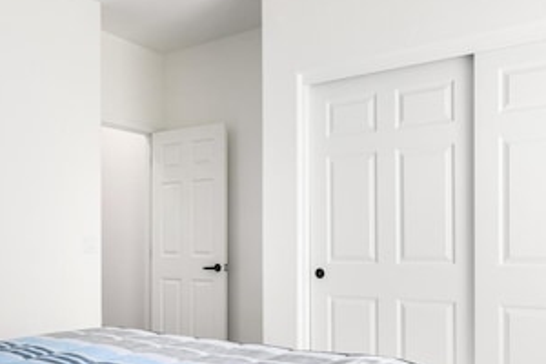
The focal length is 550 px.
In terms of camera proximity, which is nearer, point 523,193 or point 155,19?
point 523,193

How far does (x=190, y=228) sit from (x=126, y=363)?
9.60 feet

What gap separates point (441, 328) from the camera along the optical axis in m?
2.74

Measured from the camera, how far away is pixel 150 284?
4691 millimetres

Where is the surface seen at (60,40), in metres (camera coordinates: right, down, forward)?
(-1.38, -0.90, 3.66)

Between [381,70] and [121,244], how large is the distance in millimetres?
3159

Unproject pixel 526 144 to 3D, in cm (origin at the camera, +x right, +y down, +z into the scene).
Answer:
(116, -16, 259)

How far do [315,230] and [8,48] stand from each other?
6.94ft

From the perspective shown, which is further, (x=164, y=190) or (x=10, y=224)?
(x=164, y=190)

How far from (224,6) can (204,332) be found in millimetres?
2458

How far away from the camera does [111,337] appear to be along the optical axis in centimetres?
196

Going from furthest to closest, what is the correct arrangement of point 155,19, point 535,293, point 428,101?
point 155,19, point 428,101, point 535,293

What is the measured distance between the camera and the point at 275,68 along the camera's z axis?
336 centimetres

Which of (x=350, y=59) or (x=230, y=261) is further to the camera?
(x=230, y=261)

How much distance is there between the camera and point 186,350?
1.74 metres

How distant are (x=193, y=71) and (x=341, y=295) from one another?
98.6 inches

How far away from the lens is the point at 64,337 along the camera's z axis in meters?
1.98

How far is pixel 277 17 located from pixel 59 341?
228cm

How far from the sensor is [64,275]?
3.47m

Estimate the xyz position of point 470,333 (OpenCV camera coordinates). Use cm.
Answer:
(97, 76, 267)

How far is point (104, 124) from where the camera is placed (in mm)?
4371

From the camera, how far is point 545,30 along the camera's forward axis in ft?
8.47

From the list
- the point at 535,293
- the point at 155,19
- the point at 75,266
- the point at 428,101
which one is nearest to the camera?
the point at 535,293
